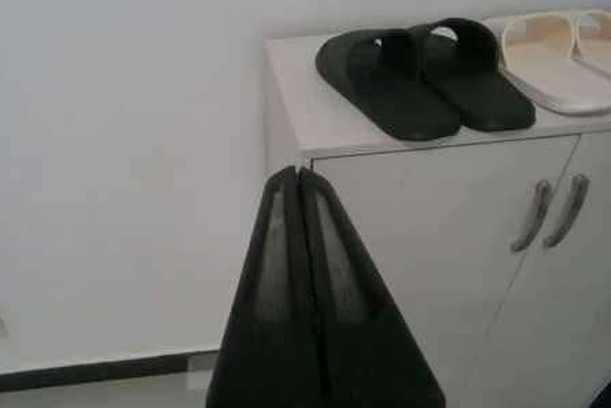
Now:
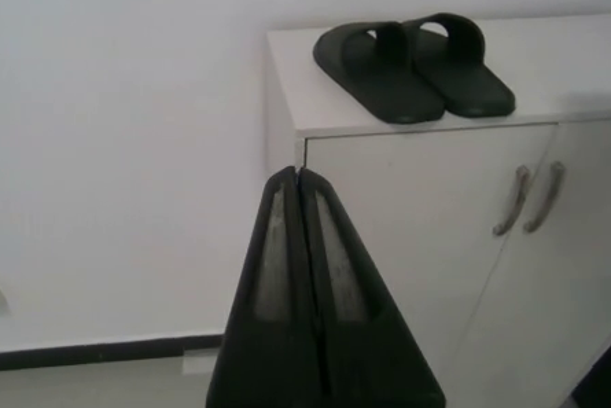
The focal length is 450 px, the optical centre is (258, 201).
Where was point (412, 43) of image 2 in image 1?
[420, 51]
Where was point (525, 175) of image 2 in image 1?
[545, 188]
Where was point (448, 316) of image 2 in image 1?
[463, 333]
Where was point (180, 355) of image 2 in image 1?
[184, 371]
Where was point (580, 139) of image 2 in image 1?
[603, 150]
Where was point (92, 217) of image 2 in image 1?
[89, 236]
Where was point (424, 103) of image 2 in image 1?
[438, 118]
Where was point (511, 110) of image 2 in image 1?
[531, 123]
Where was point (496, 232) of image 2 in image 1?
[514, 248]
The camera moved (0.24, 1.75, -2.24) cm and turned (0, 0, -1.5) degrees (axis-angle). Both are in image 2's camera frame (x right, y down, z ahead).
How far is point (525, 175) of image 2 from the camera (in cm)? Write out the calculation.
Match in image 1: (545, 188)
Lens distortion: small
With the camera's turn undone = (545, 188) rotated by (0, 0, 1.5) degrees = (545, 196)
Shift in y = 196 − 175 = 21 px
Pixels from centre = 196 − 201 = -5 px
Depth = (focal length × move down − pixels from centre × move ahead) / shift = (450 × 1.75 − (-5) × (-2.24)) / 21 = (787.5 − 11.2) / 21 = 776.3 / 21 = 37.0 cm
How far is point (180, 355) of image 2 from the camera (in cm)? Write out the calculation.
Match in image 1: (184, 371)
Lens distortion: small
With the camera's turn undone = (184, 371) rotated by (0, 0, 1.5) degrees = (180, 369)
Shift in y = 369 − 355 = 14 px
Pixels from centre = 369 − 201 = 168 px
Depth = (focal length × move down − pixels from centre × move ahead) / shift = (450 × 1.75 − 168 × (-2.24)) / 14 = (787.5 − (-376.32)) / 14 = 1163.82 / 14 = 83.1 cm
